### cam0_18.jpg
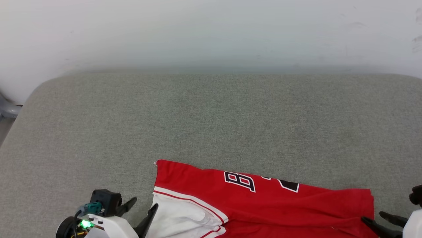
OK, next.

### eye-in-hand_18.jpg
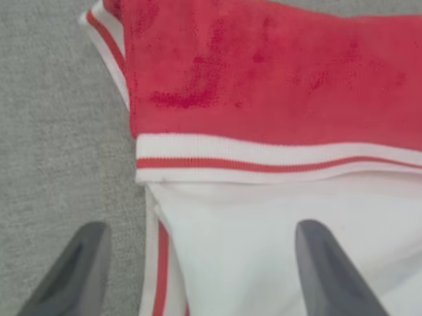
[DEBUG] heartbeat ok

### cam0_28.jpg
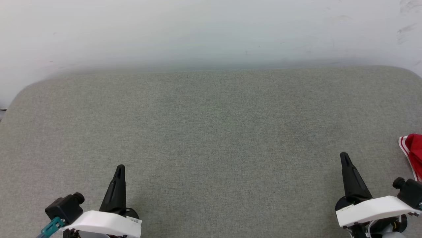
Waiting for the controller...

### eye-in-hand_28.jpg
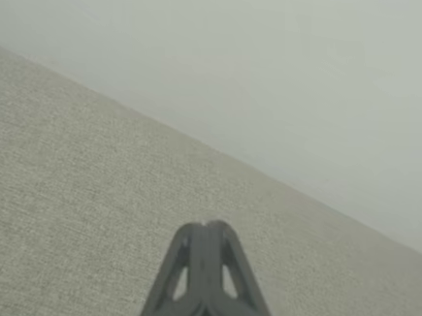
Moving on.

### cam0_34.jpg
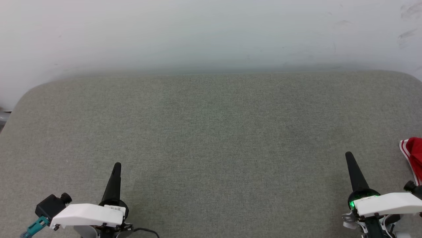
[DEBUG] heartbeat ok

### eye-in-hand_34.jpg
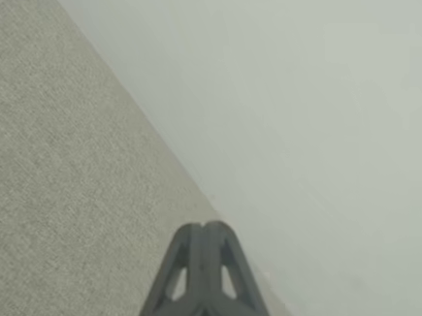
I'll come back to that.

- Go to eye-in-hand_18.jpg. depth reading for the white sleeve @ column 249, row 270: 15.5cm.
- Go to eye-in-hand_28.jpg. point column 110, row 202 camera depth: 30.1cm.
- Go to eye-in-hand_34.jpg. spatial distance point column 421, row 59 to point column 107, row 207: 45.4cm.
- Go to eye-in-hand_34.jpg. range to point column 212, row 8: 56.6cm.
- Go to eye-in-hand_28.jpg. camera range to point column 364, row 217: 71.8cm.
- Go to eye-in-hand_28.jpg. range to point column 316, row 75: 61.2cm.
